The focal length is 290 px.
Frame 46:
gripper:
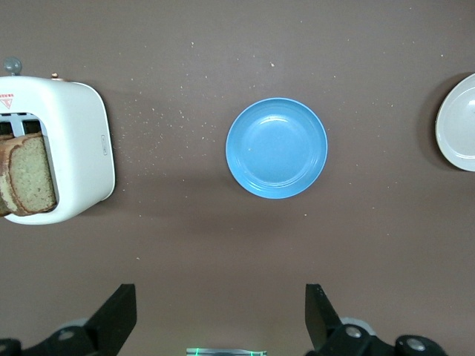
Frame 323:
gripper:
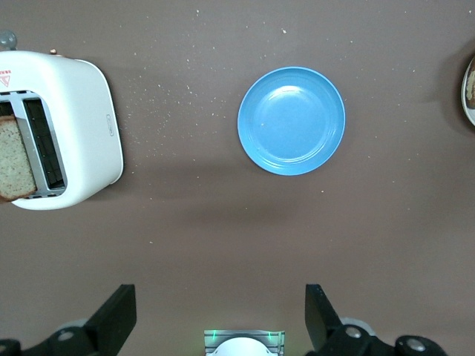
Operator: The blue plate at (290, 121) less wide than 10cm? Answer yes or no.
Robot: No.
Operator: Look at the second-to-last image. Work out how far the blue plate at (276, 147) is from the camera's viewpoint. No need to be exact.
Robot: Around 58cm.
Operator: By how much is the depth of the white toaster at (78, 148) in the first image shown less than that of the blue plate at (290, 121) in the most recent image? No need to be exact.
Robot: 10cm.
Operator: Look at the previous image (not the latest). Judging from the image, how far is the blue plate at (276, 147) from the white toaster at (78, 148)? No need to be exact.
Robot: Around 35cm.
